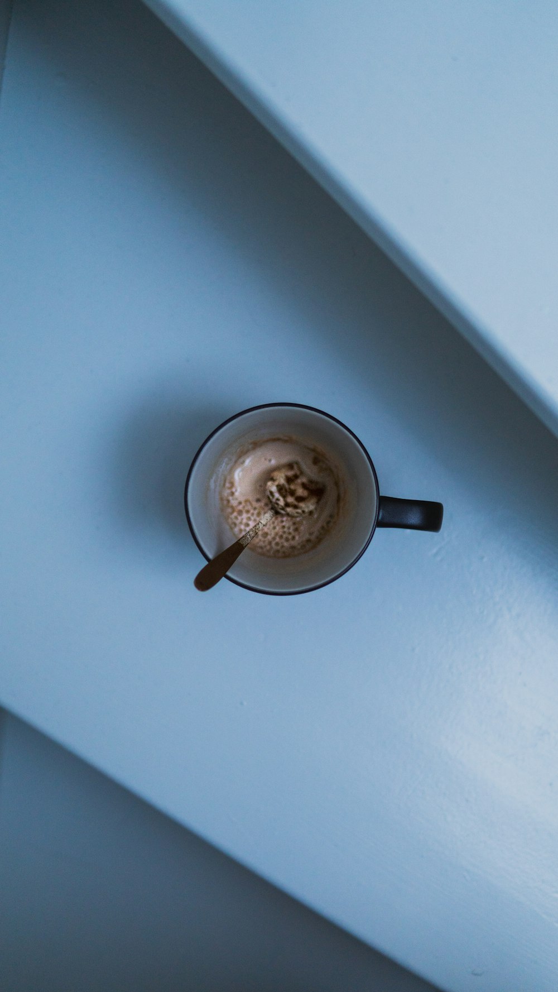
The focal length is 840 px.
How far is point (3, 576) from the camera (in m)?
0.401
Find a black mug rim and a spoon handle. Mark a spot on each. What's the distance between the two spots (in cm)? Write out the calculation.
Black mug rim: pixel (323, 415), depth ~ 37.7 cm
Spoon handle: pixel (228, 556), depth ~ 38.2 cm
Offset in the image plane ~ 7.7 cm
Depth offset = 38.2 - 37.7 = 0.5 cm
Total distance = sqrt(offset in the image plane**2 + depth offset**2) = sqrt(7.7**2 + 0.5**2) = 7.7 cm
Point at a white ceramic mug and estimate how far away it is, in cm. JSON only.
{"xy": [347, 526], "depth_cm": 39.8}
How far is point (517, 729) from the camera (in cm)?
40.1
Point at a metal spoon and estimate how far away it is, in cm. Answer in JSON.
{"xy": [282, 501], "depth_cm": 41.5}
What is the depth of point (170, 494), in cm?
41.0
